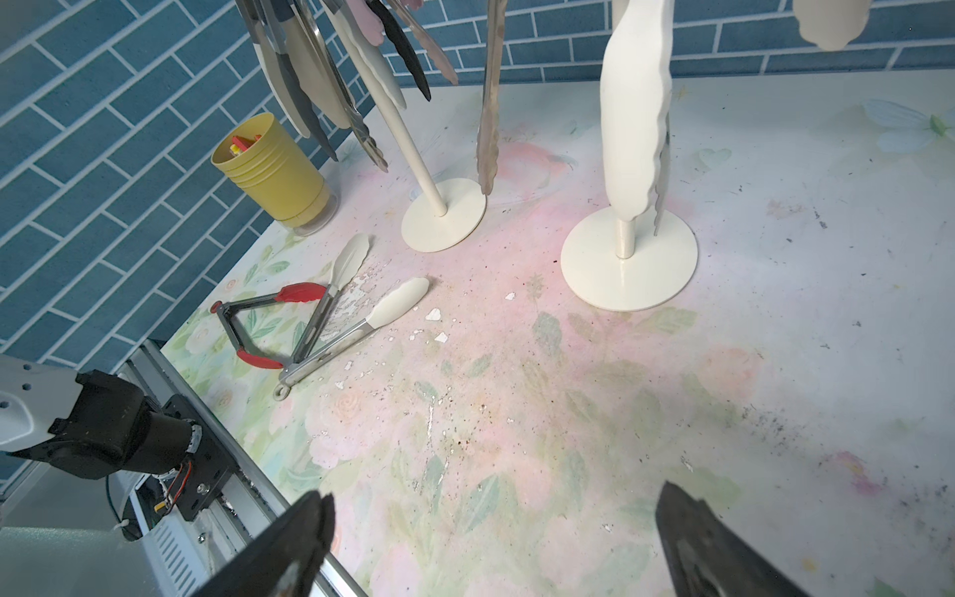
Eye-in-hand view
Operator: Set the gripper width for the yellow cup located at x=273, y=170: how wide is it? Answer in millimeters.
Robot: Around 107 mm, I'd say.
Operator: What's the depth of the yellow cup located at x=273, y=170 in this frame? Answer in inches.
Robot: About 20.4 in.
